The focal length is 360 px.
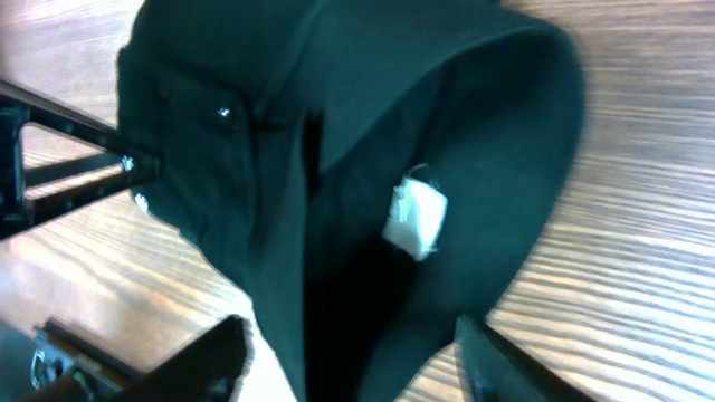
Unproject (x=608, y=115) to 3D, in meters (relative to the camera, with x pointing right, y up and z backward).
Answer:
(0.101, 0.034, -0.143)

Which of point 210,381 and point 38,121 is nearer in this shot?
point 210,381

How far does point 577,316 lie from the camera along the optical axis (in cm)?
16.6

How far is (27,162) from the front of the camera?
39.5cm

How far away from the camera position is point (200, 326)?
0.313m

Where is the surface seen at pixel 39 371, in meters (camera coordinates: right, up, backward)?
(-0.396, -0.216, -0.452)

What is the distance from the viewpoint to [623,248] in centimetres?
15.1

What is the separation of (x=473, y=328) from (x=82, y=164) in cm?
24.3

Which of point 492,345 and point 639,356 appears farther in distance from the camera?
point 639,356

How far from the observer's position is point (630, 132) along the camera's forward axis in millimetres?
141

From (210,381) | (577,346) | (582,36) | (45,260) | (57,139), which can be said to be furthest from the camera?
(45,260)

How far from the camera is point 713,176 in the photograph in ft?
0.435

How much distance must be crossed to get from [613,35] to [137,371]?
486 millimetres

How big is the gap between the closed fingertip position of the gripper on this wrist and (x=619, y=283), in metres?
0.129

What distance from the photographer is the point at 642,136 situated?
14.0cm

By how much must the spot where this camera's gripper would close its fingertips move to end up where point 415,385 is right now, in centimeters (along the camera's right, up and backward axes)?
(3.7, -7.8, -12.4)

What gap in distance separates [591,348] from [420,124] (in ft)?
0.429

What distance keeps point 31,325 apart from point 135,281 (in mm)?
314

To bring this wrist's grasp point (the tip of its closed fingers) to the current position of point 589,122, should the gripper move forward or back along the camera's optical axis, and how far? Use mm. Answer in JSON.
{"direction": "forward", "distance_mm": 52}

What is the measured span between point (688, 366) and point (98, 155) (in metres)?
0.321

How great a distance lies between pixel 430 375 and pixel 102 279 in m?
0.354

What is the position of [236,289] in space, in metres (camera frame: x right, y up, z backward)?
(-0.091, -0.069, -0.278)

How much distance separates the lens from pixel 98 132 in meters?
0.173

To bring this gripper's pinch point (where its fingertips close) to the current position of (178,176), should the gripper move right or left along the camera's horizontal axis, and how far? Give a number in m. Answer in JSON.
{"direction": "left", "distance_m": 0.109}

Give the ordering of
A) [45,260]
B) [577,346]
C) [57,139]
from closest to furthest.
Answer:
[577,346] < [57,139] < [45,260]

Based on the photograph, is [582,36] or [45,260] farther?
[45,260]

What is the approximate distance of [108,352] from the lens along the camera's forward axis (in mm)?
413
